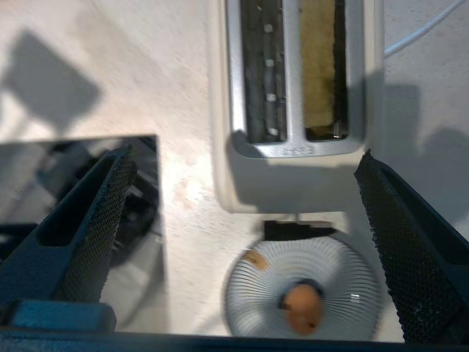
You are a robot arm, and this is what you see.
[request] the bread or the egg nearer to camera
Tell me briefly.
[reply] the bread
[request] Before I do anything, I need to know how wide the egg is. (Unit: cm) Tell me briefly.
[reply] About 4.9 cm.
